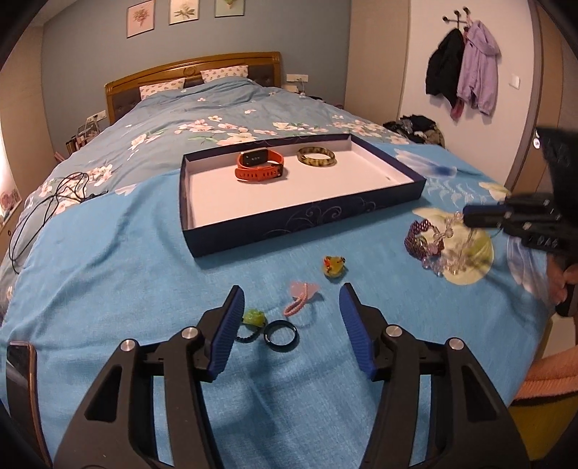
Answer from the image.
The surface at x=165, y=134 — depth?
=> The z-distance from the camera to the surface at x=165, y=134 is 0.591 m.
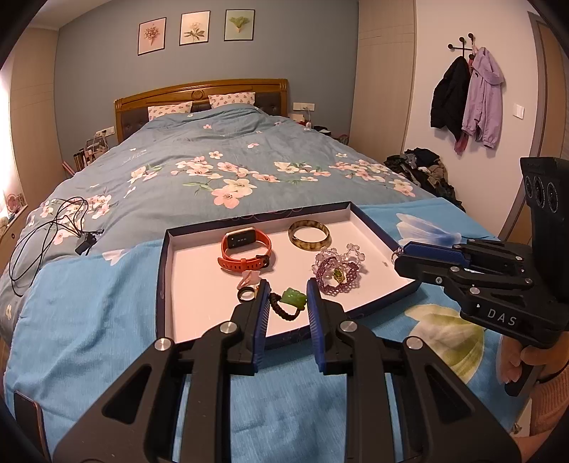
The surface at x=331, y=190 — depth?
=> The z-distance from the camera to the surface at x=331, y=190 is 0.651 m.
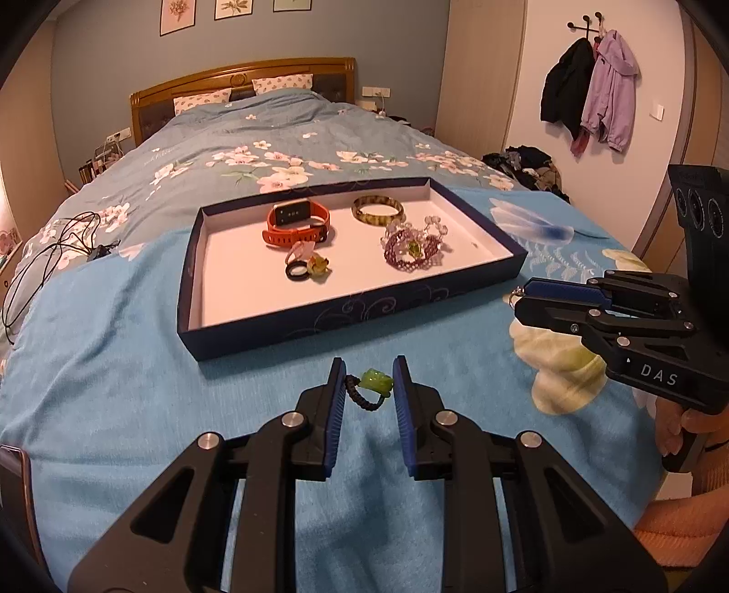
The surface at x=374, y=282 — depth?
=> The z-distance from the camera to the surface at x=374, y=282 is 0.237 m.
